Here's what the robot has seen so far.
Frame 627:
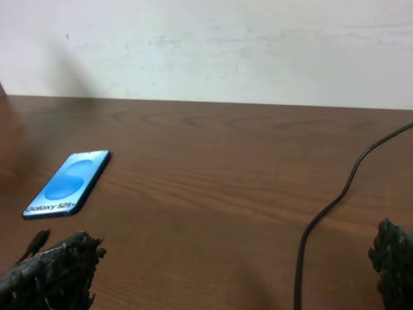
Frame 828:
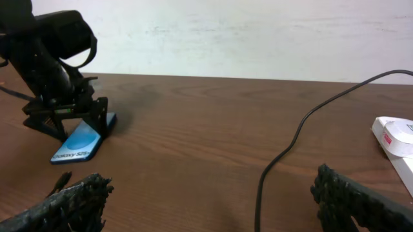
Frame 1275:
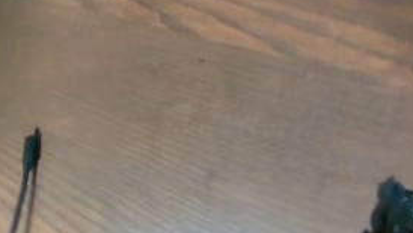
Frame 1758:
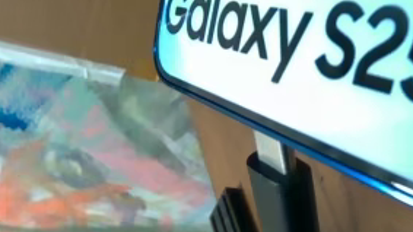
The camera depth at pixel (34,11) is 82.4 centimetres.
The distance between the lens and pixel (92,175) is 107.6 centimetres.
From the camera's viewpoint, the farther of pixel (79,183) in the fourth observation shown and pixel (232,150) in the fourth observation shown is pixel (79,183) in the fourth observation shown.
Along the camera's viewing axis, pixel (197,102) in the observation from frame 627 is 68.2 centimetres out.
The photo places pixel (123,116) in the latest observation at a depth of 99.4 centimetres.
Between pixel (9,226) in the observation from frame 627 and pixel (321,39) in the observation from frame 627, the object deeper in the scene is pixel (321,39) in the observation from frame 627.
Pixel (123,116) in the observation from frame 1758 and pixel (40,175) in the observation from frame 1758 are 22.2 centimetres apart.
